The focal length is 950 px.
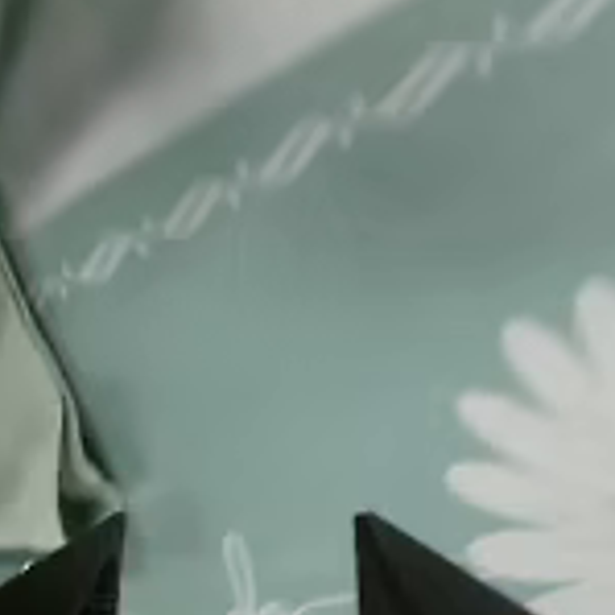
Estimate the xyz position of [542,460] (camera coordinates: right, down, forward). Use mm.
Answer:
(57, 37, 233)

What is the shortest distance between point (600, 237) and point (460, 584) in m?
0.090

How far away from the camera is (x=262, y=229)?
249mm

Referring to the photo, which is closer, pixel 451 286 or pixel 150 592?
pixel 451 286

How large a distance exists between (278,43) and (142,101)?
44 mm

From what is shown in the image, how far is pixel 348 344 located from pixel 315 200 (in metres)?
0.039

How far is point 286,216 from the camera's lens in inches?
9.65

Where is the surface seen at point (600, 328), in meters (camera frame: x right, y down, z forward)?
(0.065, 0.005, 0.217)

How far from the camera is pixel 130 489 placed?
12.01 inches

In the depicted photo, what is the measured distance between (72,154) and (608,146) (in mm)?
146

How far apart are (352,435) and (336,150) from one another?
7.7 centimetres

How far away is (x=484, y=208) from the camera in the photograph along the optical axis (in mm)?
221

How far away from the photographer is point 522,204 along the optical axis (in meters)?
0.216

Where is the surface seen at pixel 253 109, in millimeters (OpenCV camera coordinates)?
(-14, -50, 240)

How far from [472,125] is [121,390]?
13.8cm

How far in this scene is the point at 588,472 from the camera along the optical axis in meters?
0.229

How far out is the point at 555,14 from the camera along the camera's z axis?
0.201 metres

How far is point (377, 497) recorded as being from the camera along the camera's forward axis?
0.850 feet

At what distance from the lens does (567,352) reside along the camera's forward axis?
0.222 metres
